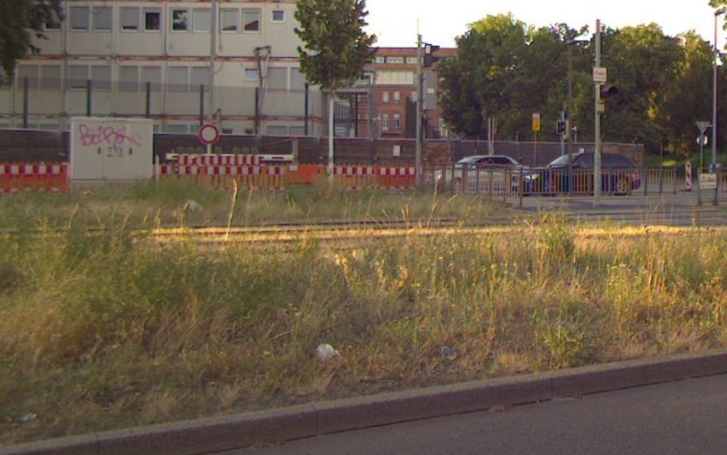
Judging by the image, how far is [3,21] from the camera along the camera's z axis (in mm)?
37979

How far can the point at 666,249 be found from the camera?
849 cm

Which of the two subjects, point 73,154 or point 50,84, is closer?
point 73,154

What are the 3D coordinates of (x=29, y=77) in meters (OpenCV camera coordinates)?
(-16.30, -7.23, 44.80)

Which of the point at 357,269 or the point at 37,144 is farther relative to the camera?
the point at 37,144

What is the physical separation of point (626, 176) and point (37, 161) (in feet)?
63.3

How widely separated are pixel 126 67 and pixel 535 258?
39460mm

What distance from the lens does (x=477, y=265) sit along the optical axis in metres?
8.07

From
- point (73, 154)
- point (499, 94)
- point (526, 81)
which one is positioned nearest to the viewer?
point (73, 154)

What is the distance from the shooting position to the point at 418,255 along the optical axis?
805 centimetres

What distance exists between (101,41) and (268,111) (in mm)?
8753

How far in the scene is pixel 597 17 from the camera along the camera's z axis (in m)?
67.5

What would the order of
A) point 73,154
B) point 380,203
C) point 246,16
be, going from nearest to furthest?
point 380,203 → point 73,154 → point 246,16

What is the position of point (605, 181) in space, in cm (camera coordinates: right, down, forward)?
(769, -137, 2681)

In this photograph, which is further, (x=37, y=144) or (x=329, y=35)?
(x=37, y=144)

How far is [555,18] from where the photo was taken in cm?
6789

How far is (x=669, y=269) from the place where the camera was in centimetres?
777

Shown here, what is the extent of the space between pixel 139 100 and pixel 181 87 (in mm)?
2174

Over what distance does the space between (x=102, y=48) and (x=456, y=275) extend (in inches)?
1562

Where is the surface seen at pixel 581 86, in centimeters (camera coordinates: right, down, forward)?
(1290, -794, 4996)

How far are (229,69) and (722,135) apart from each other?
4785 cm

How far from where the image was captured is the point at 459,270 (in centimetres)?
740

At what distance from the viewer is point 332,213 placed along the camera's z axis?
1718cm
